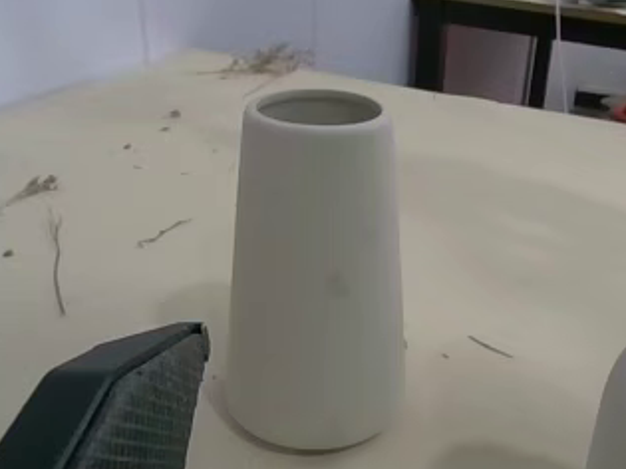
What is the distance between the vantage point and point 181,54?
0.848 meters

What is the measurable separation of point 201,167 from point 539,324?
0.301m

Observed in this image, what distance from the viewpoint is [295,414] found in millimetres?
295

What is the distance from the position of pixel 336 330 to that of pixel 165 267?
0.191m

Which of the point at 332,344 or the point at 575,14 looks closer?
the point at 332,344

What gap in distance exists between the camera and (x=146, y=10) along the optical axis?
0.805 meters

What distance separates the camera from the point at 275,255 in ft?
0.905

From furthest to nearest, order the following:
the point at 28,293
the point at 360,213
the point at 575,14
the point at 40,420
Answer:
the point at 575,14, the point at 28,293, the point at 360,213, the point at 40,420

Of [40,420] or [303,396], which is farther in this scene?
[303,396]

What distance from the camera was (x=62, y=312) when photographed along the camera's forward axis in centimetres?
40.7

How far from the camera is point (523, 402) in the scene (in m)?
0.326

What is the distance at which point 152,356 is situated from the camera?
0.291 ft

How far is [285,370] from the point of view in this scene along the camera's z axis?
0.289 meters

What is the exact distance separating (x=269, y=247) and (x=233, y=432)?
8.7cm

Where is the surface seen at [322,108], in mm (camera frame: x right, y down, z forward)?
(4, -46, 298)

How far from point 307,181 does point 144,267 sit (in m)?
0.210

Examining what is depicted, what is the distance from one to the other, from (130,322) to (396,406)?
0.151m

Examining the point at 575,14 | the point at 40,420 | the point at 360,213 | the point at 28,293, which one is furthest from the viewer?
the point at 575,14

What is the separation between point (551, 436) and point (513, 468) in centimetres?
2.7

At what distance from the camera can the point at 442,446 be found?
303 millimetres

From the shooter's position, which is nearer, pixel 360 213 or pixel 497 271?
pixel 360 213

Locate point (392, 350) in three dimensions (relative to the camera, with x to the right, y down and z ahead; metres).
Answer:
(0.031, 0.046, 0.302)

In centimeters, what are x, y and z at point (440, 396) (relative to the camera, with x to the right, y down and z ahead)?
(5.5, 7.1, 33.3)
